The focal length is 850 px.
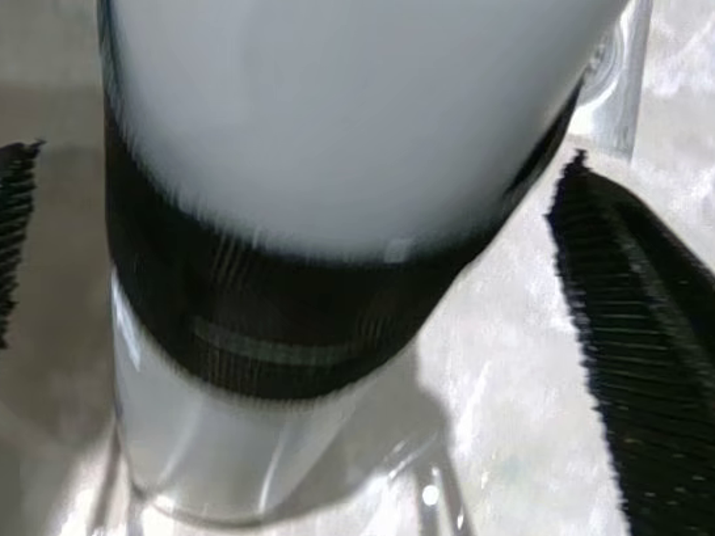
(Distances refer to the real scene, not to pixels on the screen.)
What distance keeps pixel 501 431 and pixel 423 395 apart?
0.087ft

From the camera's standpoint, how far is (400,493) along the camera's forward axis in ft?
0.86

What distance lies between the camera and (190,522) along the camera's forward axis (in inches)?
9.48

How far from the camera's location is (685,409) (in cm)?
9.4

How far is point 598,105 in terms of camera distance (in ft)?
1.14

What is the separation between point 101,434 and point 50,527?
0.097 feet

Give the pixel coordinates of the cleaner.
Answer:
(287, 142)

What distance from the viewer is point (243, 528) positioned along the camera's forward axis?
0.802ft

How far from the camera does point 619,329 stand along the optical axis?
107 millimetres

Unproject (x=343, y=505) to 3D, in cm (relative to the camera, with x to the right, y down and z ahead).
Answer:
(-0.5, 7.0, 25.6)

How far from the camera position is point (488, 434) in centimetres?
27.7

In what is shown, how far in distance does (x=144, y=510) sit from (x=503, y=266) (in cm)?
14.4

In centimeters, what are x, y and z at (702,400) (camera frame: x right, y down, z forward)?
(3.3, 1.3, 9.1)

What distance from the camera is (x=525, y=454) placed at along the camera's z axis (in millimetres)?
277
